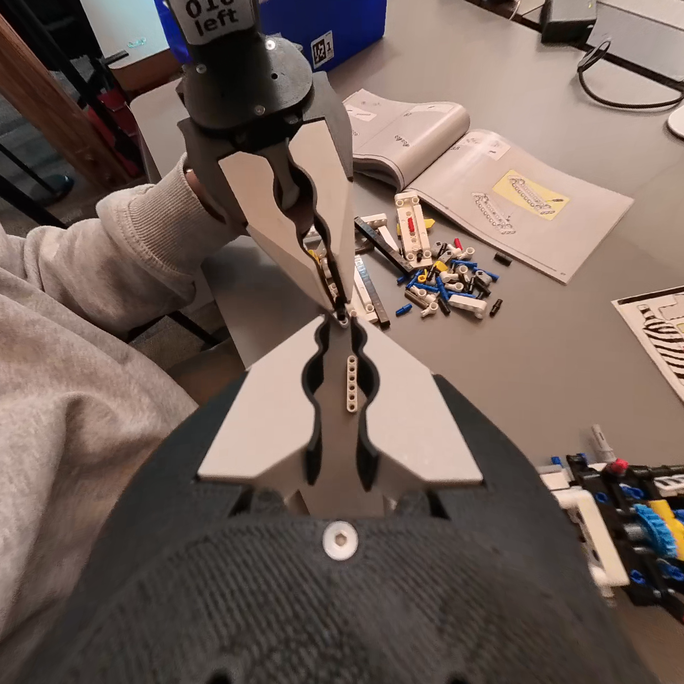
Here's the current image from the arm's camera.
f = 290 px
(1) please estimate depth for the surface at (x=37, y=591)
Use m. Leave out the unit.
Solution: 0.152
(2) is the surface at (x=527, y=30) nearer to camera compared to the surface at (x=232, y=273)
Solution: No.
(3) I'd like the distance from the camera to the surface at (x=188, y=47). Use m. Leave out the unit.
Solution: 0.161
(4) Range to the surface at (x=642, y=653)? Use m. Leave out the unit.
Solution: 0.160
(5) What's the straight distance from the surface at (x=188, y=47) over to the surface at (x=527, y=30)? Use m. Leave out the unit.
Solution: 0.541
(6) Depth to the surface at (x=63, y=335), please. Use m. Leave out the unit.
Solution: 0.211
